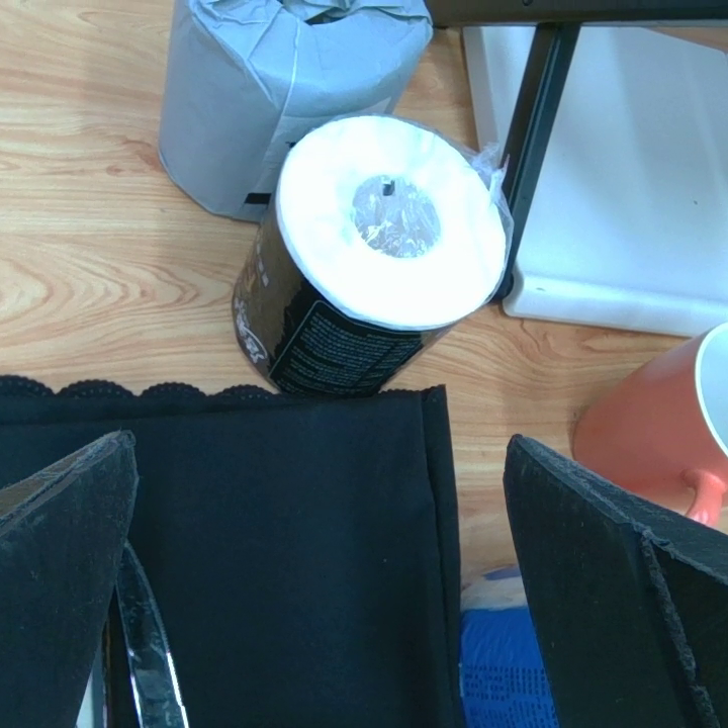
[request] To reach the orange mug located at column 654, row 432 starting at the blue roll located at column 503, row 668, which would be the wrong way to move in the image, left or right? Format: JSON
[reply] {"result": "left"}
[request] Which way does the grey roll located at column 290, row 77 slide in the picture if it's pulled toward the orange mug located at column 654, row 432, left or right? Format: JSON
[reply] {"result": "right"}
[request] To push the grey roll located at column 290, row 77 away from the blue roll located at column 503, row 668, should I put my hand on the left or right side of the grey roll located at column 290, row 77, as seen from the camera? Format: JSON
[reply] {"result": "right"}
